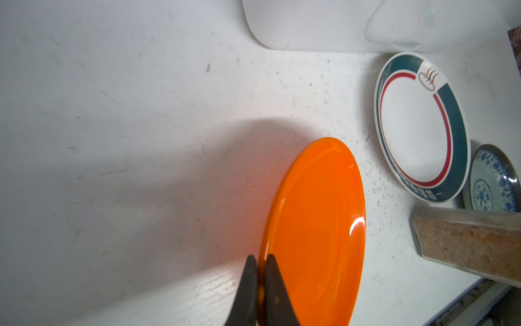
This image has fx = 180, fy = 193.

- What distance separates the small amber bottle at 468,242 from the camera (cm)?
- roughly 17.3 cm
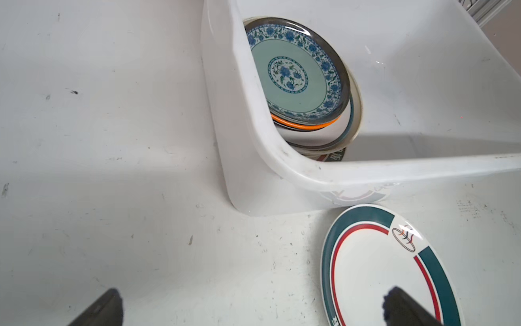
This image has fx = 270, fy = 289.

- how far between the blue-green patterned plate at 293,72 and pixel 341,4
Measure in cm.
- roughly 16.6 cm
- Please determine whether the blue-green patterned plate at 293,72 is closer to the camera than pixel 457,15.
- yes
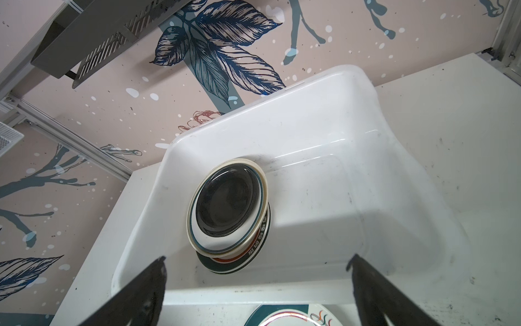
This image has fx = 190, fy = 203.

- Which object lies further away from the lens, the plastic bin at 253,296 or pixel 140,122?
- pixel 140,122
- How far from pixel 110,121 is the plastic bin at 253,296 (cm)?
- roughly 71.4 cm
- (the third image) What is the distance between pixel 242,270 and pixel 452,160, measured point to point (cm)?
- roughly 38.9 cm
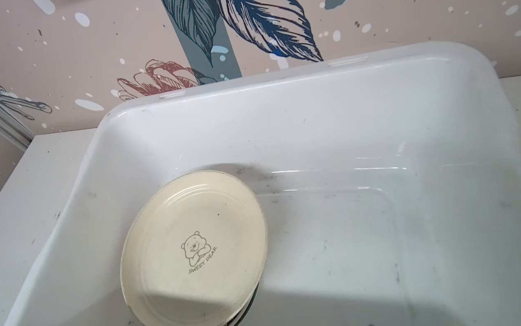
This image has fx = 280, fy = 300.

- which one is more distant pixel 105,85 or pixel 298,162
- pixel 105,85
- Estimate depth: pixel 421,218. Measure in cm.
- roughly 34.0 cm
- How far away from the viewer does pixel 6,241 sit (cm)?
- roughly 48.7 cm
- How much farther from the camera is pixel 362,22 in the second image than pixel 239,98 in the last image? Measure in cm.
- 11.0 cm
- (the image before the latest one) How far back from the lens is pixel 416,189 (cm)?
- roughly 17.0 cm
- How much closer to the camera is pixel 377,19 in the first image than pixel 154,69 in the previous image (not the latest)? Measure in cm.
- 33.2 cm
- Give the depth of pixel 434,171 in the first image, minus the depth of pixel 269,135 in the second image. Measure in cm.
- 8.4 cm
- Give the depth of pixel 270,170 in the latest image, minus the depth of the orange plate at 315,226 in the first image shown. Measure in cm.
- 29.1 cm
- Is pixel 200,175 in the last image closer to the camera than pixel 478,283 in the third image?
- no
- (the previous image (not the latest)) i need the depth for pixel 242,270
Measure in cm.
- roughly 34.6 cm
